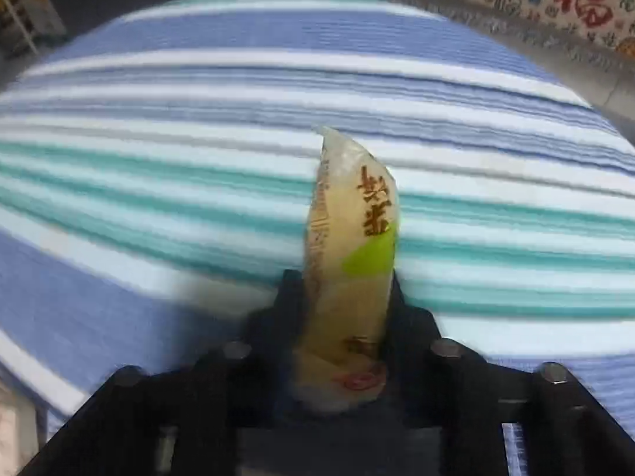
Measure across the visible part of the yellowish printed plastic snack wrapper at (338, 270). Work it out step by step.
Real span ≈ 2.8 cm
Endpoints: (303, 267), (393, 277)
Apparent span = √((393 − 303)² + (277 − 267)²) = 91 px
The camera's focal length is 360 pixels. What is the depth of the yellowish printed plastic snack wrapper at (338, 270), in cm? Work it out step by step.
Distance = focal length × real span / apparent span = 360 × 2.8 / 91 = 11.1 cm
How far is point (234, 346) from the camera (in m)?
0.079
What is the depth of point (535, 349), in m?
0.104
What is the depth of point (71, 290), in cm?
12.6
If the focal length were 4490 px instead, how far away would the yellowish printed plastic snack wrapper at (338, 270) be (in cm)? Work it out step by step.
Distance = focal length × real span / apparent span = 4490 × 2.8 / 91 = 138.2 cm
